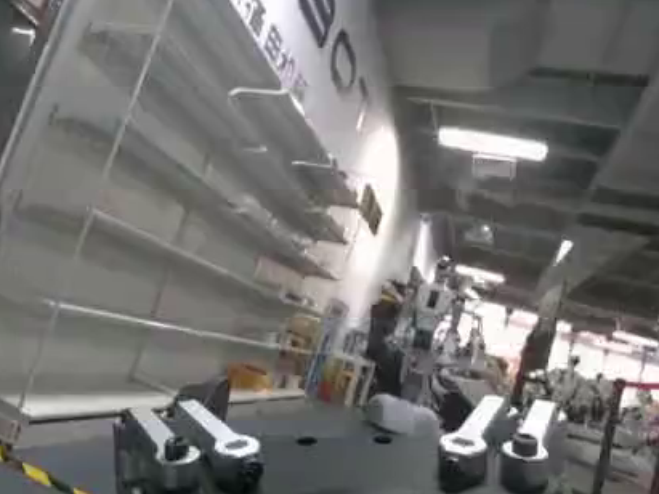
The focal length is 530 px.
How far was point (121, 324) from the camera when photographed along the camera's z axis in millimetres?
2366

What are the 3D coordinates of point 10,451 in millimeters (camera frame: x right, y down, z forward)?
(-985, 629, 1570)

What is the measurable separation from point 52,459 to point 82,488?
0.727 ft

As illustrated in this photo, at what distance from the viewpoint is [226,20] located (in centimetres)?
216.7

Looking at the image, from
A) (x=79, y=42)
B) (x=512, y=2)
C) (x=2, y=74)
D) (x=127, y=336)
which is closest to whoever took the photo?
(x=2, y=74)

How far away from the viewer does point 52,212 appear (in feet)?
6.036

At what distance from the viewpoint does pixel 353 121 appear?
188.10 inches

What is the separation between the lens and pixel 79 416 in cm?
184.4

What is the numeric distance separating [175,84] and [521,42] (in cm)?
358.1

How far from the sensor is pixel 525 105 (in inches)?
213.74

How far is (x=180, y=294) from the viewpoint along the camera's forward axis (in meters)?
2.783

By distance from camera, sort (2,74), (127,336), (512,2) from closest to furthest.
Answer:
(2,74) → (127,336) → (512,2)

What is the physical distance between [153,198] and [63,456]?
3.843ft

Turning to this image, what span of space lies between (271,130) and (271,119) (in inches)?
5.73

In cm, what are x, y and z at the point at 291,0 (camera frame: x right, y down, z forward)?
(-23.2, -146.0, 318.7)

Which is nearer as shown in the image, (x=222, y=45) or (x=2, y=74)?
(x=2, y=74)

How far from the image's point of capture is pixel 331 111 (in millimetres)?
4245

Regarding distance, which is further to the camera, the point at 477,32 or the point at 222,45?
the point at 477,32

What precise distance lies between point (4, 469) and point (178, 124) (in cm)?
153.7

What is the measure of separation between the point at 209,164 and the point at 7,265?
1195mm

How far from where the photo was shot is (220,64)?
2.472 metres

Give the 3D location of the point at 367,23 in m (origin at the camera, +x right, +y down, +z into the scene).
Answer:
(0.313, -1.844, 4.451)

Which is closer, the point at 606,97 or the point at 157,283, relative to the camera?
the point at 157,283
